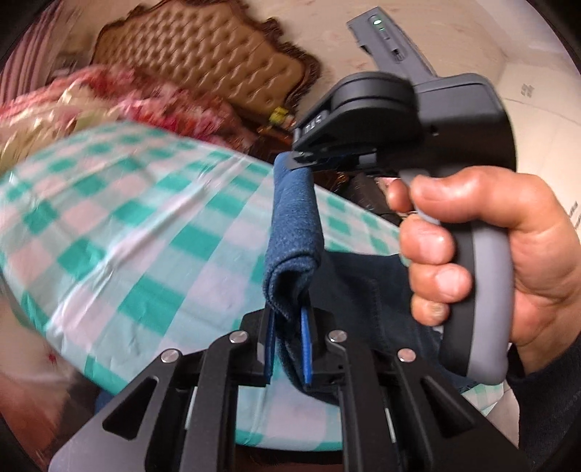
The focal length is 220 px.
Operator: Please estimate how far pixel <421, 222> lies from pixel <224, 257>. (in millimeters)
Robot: 240 millimeters
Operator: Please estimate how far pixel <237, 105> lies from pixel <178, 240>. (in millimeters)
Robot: 1391 millimeters
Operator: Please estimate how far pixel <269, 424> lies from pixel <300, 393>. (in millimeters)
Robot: 43 millimeters
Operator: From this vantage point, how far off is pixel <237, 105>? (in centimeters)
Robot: 129.8 centimeters
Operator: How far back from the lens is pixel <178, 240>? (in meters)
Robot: 0.267 meters
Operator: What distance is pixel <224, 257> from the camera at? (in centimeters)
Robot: 28.1 centimeters
